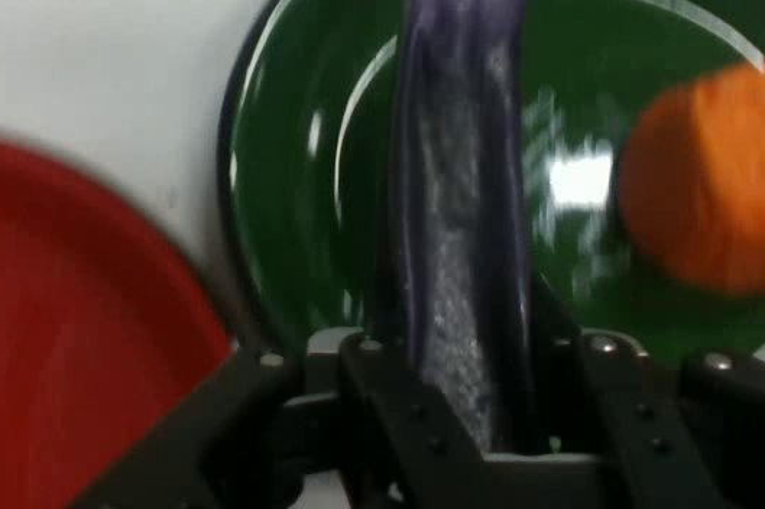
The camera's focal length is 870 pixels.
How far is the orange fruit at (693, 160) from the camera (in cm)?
25.7
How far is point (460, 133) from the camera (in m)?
0.172
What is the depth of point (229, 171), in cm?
26.0
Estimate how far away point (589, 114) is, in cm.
29.7
